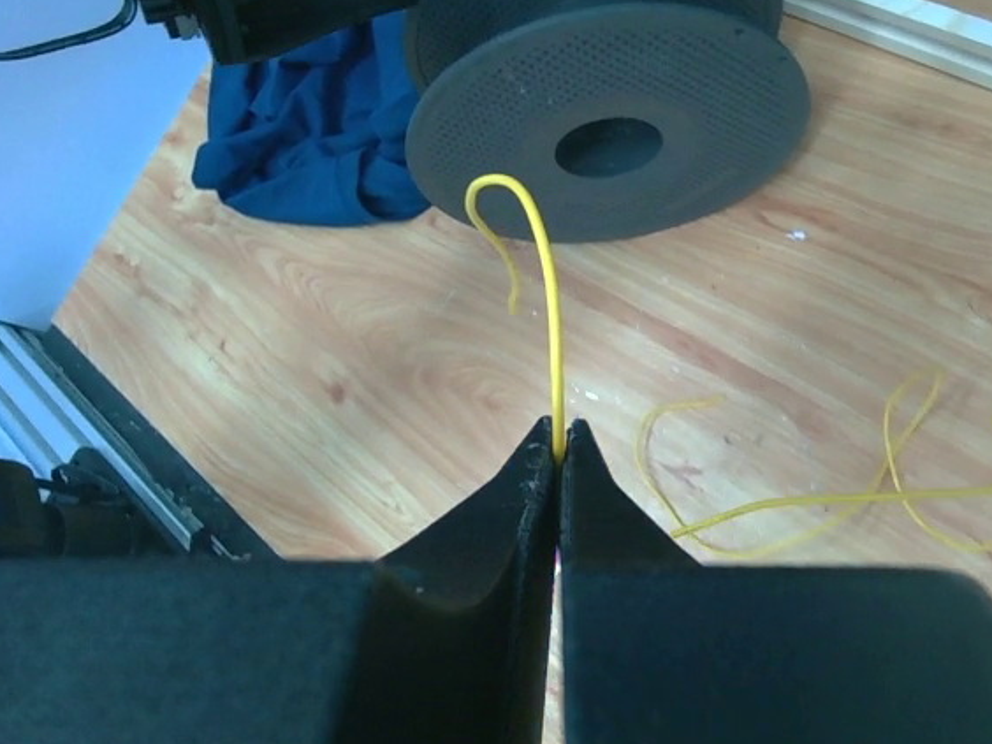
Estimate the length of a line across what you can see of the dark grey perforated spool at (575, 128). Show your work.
Real size ≈ 19.0 cm
Edges: (409, 166), (804, 78)
Size in the image = sqrt((804 - 409)^2 + (166 - 78)^2) = 405 px
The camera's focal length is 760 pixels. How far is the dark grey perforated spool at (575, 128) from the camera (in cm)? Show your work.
Distance from the camera = focal length * real size / size in the image = 760 * 19.0 / 405 = 35.7 cm
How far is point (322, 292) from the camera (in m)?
0.572
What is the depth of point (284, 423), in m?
0.555
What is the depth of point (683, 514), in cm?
42.2
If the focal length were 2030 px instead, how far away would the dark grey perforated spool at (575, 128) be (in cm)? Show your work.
Distance from the camera = focal length * real size / size in the image = 2030 * 19.0 / 405 = 95.2 cm
